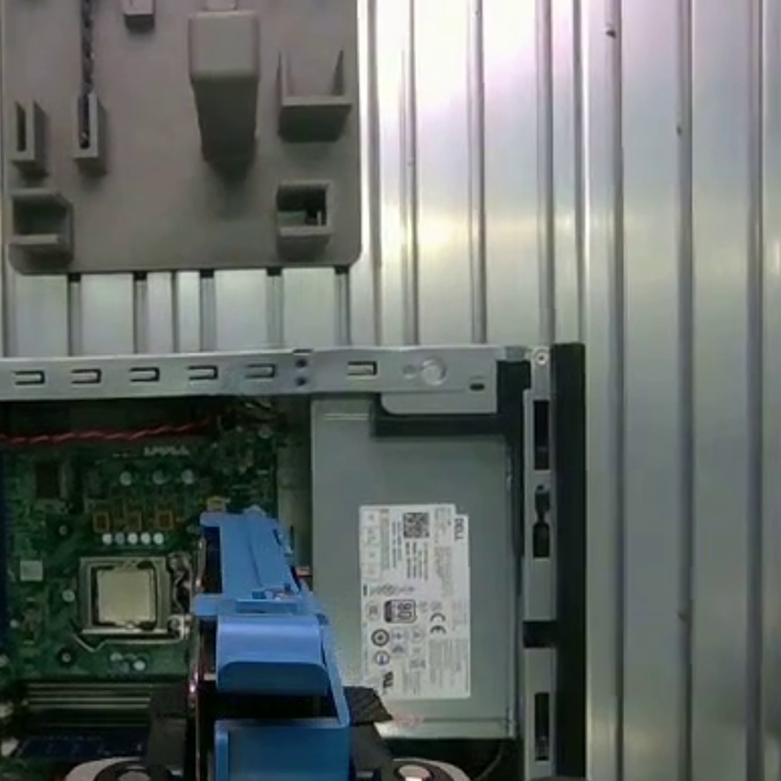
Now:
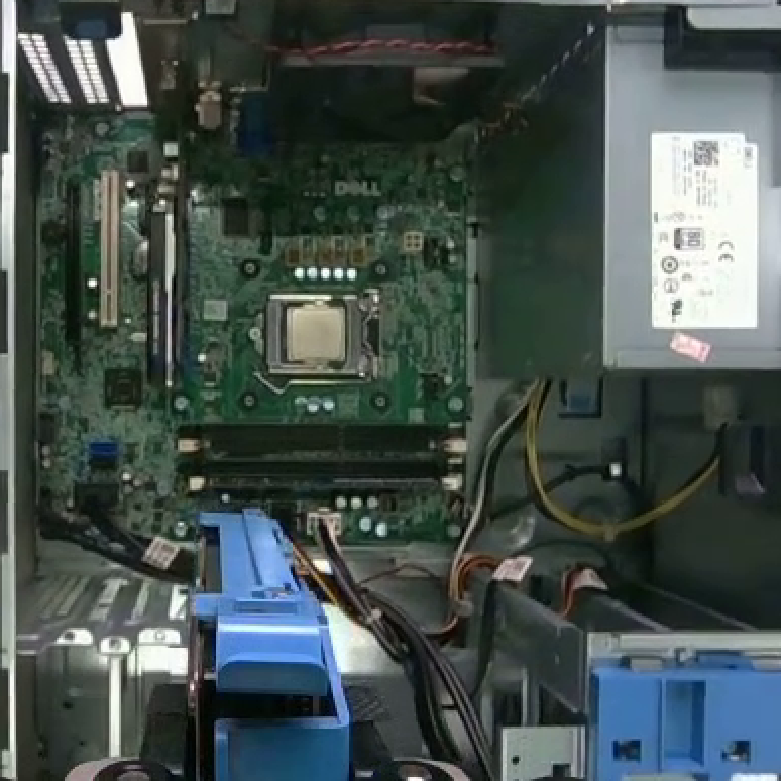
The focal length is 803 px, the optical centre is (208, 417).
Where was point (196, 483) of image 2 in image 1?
[9, 746]
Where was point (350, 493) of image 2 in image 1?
hidden
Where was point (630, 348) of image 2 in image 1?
hidden
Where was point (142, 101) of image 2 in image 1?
out of view
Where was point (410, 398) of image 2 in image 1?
hidden
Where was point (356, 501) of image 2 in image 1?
hidden
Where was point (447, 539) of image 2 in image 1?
out of view
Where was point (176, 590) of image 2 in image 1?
out of view
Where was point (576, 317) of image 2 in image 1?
hidden
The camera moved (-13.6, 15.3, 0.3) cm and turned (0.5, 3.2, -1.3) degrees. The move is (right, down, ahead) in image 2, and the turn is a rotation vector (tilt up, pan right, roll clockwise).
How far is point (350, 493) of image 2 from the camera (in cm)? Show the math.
Match in image 1: hidden, so can't triangulate
Depth ~ 45.5 cm
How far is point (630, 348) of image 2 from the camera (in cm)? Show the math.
Match in image 1: hidden, so can't triangulate
Depth ~ 31.9 cm
